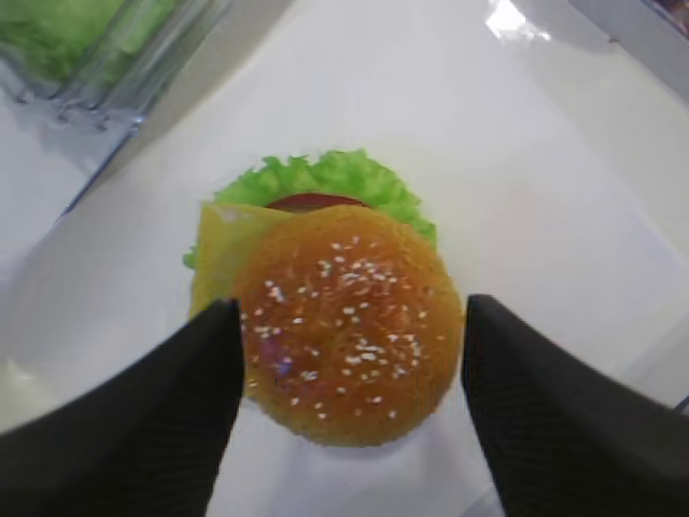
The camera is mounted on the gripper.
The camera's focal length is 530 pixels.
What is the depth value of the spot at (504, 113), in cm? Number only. 24.2
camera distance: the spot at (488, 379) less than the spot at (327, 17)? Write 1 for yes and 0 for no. 1
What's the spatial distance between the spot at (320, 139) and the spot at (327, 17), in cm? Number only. 5.9
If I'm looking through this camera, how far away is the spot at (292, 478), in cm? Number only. 27.0
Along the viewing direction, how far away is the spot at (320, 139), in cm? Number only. 26.2
